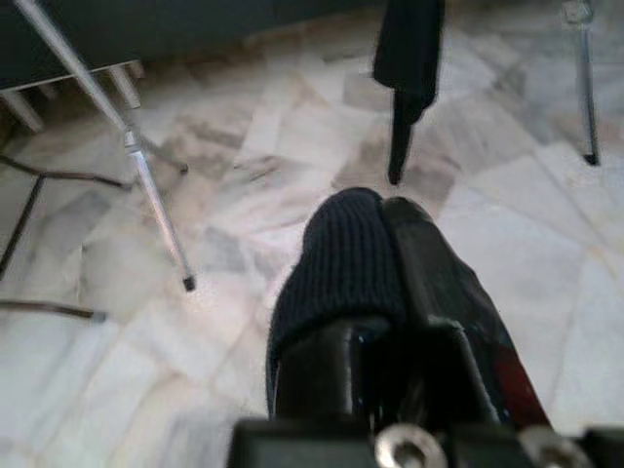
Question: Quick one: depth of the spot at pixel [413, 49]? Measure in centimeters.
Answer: 63.5 cm

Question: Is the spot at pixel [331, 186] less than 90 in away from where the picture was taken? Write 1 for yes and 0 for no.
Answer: 1

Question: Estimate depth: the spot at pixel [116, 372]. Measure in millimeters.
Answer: 816 mm

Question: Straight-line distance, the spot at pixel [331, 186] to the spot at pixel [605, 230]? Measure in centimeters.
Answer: 63.6 cm

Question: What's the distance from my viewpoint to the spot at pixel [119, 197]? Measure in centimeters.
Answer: 115.4 cm

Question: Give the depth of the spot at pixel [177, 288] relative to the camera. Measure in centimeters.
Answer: 92.0 cm

